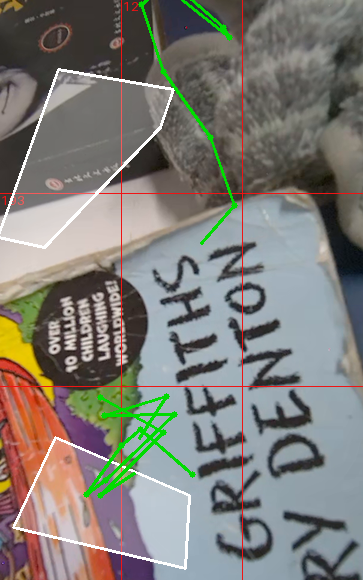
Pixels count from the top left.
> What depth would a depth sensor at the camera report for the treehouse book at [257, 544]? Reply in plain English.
The camera is 0.075 m from the treehouse book at [257, 544].
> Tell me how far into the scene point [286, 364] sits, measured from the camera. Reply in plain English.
It's roughly 0.085 m from the lens.
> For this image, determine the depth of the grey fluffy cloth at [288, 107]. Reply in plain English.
It's about 0.095 m away.
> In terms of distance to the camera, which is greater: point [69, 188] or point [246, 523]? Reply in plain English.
That's point [69, 188].
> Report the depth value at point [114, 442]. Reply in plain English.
The depth is 0.094 m.
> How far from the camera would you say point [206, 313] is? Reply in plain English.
0.096 m or so.
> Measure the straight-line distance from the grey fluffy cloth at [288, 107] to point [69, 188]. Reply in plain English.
Straight line: 0.101 m.
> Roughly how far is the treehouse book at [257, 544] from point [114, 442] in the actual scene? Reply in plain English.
roughly 0.038 m
